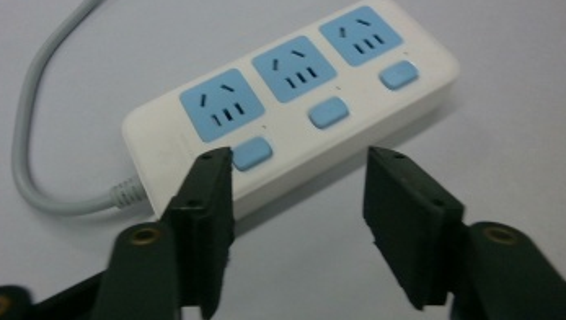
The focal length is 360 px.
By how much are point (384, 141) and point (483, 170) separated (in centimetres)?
5.3

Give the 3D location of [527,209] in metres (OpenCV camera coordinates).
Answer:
(0.122, 0.025, 0.181)

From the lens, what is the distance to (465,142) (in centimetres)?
19.8

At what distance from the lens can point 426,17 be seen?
9.51 inches

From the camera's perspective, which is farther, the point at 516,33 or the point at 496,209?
the point at 516,33

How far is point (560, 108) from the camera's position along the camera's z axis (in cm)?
20.7

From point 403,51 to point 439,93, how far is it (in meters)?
0.029

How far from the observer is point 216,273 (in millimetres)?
77

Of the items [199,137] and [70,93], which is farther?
[70,93]

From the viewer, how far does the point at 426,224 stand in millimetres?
74

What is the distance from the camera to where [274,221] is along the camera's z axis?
0.597 feet

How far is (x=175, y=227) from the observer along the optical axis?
73mm

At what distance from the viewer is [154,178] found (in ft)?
0.531

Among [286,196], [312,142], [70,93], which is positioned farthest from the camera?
[70,93]

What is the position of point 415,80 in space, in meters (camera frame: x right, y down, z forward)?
(0.066, -0.040, 0.179)

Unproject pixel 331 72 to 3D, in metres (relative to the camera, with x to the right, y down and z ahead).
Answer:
(0.025, -0.045, 0.182)

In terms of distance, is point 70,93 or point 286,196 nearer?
point 286,196

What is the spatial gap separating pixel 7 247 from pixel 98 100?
0.096m

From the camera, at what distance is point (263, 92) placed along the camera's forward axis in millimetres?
180

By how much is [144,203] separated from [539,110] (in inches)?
8.99

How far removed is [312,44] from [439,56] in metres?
0.066

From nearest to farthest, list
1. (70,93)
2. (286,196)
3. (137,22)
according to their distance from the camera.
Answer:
(286,196)
(70,93)
(137,22)

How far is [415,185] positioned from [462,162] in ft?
0.425
